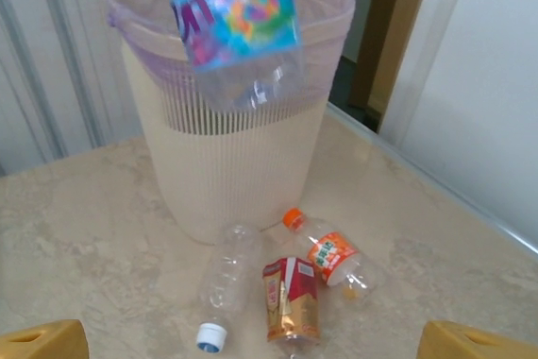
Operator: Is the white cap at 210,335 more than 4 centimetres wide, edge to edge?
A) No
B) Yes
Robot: A) No
